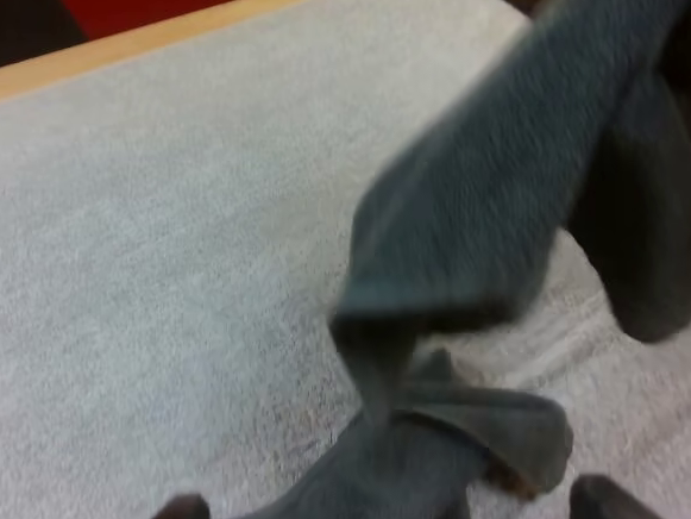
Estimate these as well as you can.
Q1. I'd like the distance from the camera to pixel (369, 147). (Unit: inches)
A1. Approximately 24.2 inches.

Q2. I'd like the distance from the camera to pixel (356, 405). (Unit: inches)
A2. Approximately 17.9 inches.

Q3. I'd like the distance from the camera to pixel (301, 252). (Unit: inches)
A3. Approximately 20.8 inches.

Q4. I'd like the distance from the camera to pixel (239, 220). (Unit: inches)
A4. Approximately 21.4 inches.

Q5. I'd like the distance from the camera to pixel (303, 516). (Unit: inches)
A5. Approximately 15.3 inches.

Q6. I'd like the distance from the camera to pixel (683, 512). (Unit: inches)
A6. Approximately 17.2 inches.

